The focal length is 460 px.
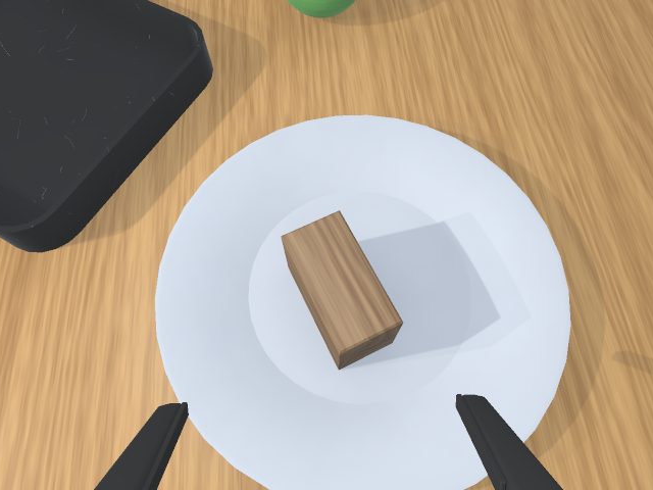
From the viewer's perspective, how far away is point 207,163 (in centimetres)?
31.8

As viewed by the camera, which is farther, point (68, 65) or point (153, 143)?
point (68, 65)

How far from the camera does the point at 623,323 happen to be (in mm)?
269

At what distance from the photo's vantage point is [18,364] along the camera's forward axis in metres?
0.26

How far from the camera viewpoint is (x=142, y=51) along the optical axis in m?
0.36

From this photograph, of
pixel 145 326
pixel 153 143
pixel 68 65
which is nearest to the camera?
pixel 145 326

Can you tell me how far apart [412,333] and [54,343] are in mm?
206

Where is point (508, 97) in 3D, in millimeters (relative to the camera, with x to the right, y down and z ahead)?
(133, -108, 338)

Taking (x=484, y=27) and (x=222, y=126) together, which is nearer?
(x=222, y=126)

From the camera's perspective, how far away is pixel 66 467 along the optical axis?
0.24 metres

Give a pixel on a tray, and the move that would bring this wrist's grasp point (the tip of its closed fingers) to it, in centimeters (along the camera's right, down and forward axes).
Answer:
[38,105], offset (-20.7, -14.4, 20.9)

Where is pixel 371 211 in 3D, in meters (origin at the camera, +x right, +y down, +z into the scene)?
(0.029, -0.021, 0.296)

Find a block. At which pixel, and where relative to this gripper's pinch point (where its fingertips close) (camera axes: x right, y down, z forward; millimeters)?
(341, 289), offset (8, -22, 98)

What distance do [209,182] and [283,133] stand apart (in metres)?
0.06

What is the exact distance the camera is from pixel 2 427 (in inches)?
9.86

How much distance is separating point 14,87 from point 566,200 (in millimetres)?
398

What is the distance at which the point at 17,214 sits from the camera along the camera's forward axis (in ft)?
0.98

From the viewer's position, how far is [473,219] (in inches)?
11.28

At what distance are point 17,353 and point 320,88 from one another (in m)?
0.26

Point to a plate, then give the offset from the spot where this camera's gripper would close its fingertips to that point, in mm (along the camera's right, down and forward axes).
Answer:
(431,264), offset (64, -32, 153)
